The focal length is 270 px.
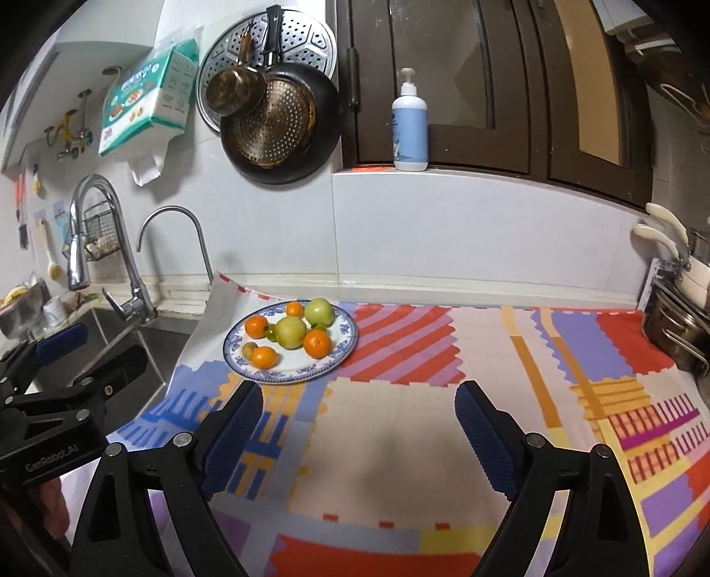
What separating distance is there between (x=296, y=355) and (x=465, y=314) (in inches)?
11.76

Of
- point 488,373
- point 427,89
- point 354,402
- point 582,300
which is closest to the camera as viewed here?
point 354,402

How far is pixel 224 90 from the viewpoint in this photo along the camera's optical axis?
10.67 inches

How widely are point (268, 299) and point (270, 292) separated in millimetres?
17

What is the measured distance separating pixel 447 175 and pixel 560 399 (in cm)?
37.6

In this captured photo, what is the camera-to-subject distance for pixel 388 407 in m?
0.309

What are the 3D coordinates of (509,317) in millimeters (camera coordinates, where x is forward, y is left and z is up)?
(450, -277, -22)

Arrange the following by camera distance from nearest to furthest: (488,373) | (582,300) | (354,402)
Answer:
(354,402), (488,373), (582,300)

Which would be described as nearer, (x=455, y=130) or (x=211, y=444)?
(x=211, y=444)

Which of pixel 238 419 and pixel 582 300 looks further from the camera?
pixel 582 300

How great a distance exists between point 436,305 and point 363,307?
134 millimetres

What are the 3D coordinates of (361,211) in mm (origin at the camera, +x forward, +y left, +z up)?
(445, -4, 158)

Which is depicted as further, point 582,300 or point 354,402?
point 582,300

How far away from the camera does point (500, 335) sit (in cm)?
41.7

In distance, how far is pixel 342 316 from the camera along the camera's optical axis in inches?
18.55

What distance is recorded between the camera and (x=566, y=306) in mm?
442

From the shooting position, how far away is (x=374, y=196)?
429mm

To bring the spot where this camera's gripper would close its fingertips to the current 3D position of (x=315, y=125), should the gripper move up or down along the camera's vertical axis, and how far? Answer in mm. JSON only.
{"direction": "up", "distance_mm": 306}

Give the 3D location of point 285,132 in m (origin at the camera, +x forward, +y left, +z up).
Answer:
(0.352, 0.113, 0.268)

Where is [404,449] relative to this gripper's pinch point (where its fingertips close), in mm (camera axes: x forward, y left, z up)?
(127, -47, -114)

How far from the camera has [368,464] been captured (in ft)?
0.798

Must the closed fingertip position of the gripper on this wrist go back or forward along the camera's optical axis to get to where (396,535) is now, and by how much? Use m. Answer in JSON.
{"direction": "forward", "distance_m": 0.043}

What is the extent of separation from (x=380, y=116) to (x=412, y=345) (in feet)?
1.338

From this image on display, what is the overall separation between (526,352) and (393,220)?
30.8 centimetres

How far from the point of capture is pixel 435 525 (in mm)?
177

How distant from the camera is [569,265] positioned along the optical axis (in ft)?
1.369

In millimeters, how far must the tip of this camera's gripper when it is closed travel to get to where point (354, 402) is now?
207
